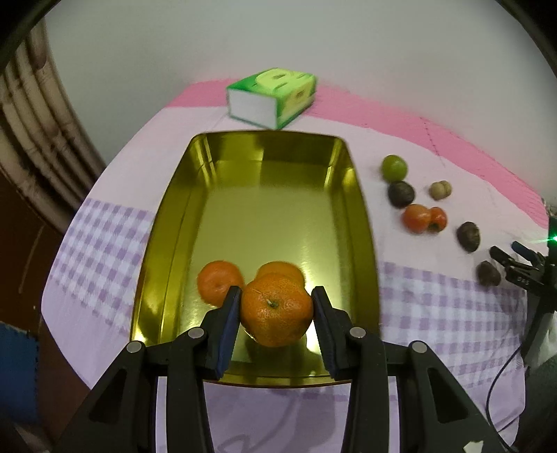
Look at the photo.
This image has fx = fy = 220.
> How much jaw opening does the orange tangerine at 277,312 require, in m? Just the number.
0.036
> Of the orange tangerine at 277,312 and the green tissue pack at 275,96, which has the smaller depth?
orange tangerine
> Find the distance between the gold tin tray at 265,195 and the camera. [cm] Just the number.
23.2
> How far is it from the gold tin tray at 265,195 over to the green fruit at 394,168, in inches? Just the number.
6.5
